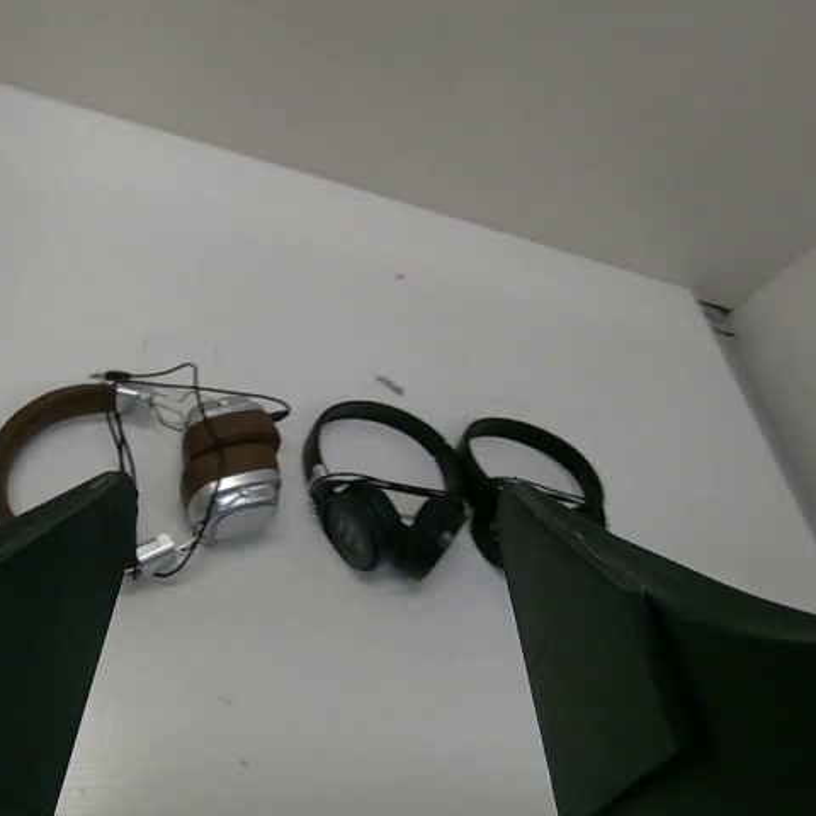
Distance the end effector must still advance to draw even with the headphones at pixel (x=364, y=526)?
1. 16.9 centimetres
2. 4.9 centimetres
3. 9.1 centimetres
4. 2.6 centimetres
1
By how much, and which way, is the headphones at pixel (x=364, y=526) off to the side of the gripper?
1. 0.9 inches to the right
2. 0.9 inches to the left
1
